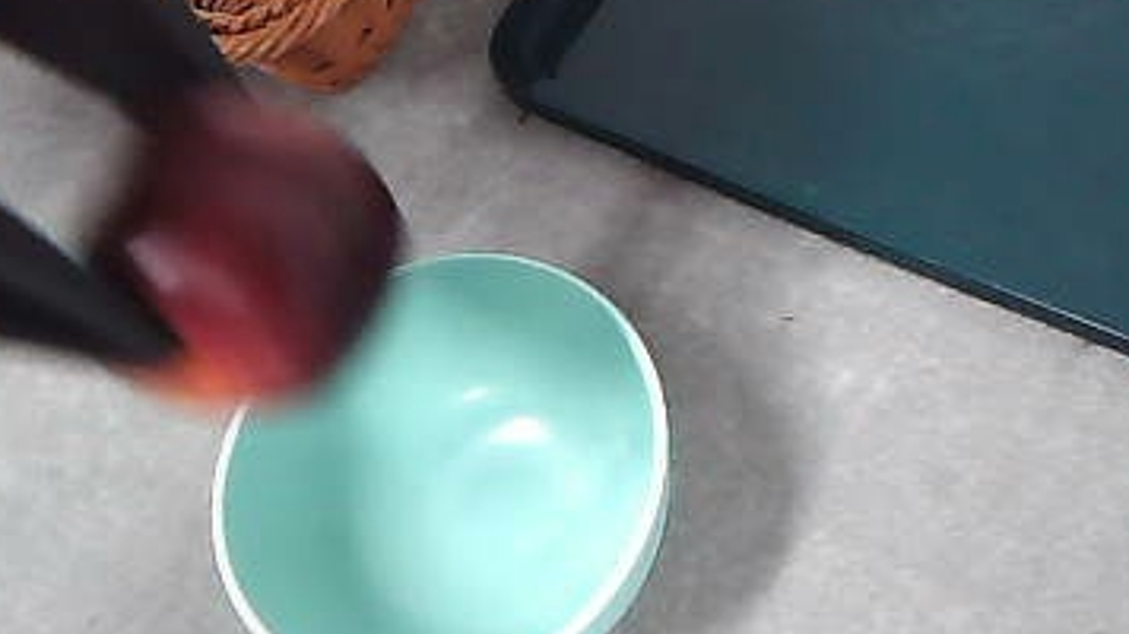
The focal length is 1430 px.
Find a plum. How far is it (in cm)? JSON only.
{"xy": [255, 239], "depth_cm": 23.6}
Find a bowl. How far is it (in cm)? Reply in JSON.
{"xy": [442, 489], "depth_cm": 39.6}
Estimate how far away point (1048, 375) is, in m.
0.376
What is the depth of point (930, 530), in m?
0.367
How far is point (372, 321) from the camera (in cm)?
25.7
